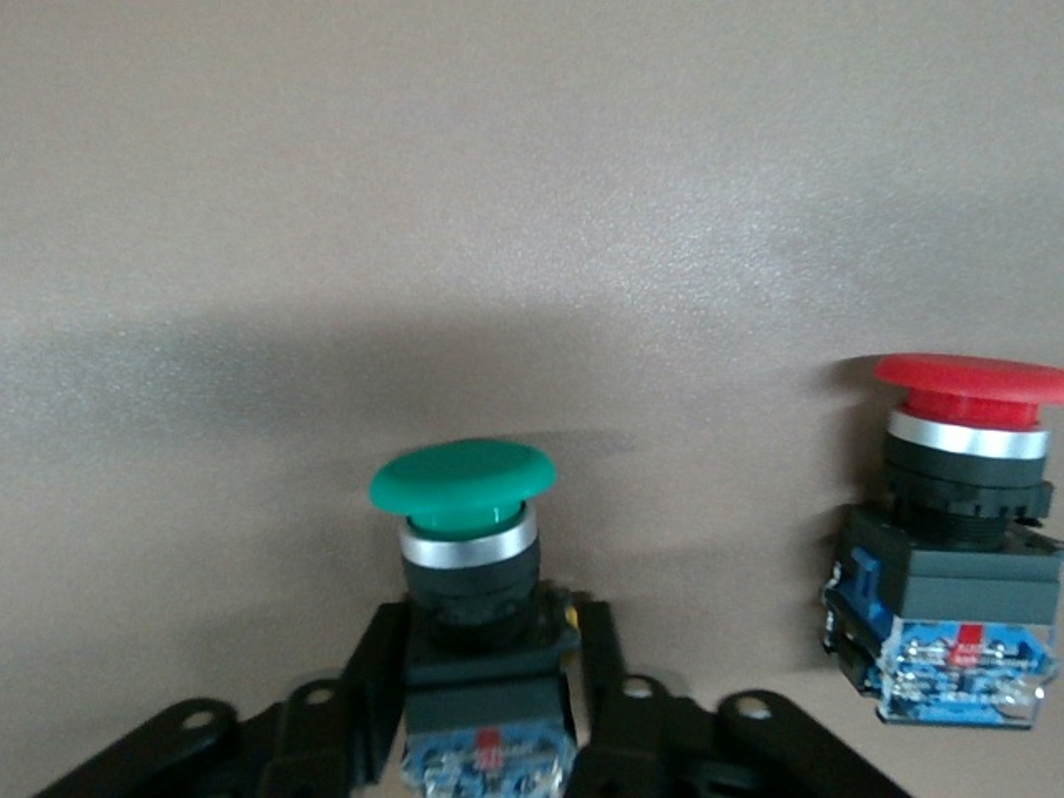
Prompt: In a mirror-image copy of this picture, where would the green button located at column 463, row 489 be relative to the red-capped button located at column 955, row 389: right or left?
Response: Right

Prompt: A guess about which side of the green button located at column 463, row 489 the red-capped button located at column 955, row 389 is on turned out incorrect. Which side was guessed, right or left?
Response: Left

